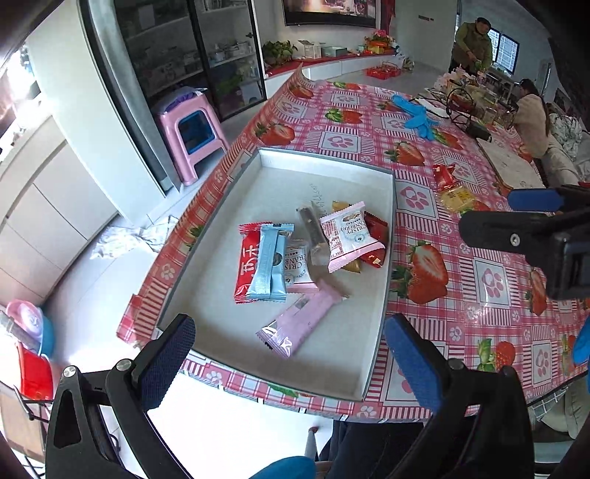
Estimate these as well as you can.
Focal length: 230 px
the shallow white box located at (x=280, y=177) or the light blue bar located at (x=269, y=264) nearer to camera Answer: the light blue bar
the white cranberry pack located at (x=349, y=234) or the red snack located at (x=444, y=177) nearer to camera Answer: the white cranberry pack
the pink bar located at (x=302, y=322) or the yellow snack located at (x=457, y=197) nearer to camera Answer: the pink bar
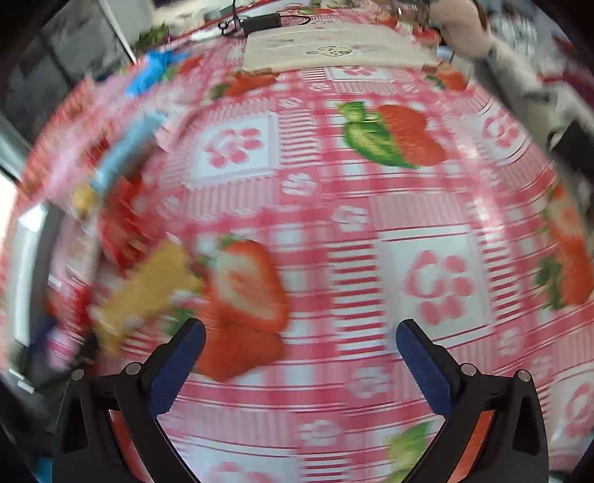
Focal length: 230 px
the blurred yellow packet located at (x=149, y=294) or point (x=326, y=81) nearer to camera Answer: the blurred yellow packet located at (x=149, y=294)
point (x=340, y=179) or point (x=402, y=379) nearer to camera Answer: point (x=402, y=379)
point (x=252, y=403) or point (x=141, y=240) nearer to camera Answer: point (x=252, y=403)
